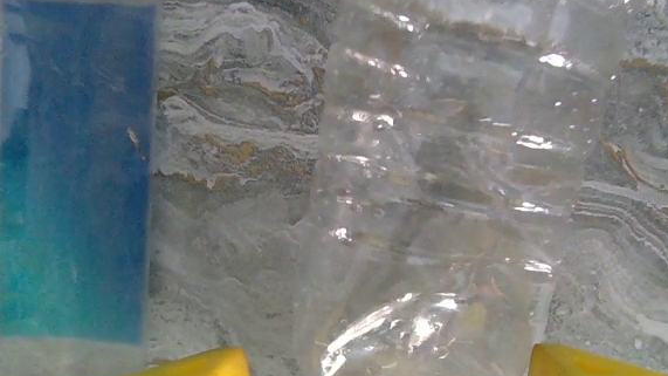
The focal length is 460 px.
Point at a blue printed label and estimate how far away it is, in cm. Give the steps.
Location: (76, 93)
Edge pixels: (68, 337), (79, 4)
Apparent size = sqrt((79 - 68)**2 + (337 - 4)**2) = 333 px
Physical size ~ 9.1 cm
Depth = focal length * physical size / apparent size = 460 * 9.1 / 333 = 12.6 cm
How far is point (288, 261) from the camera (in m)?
0.127
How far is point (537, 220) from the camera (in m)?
0.127
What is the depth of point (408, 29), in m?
0.125
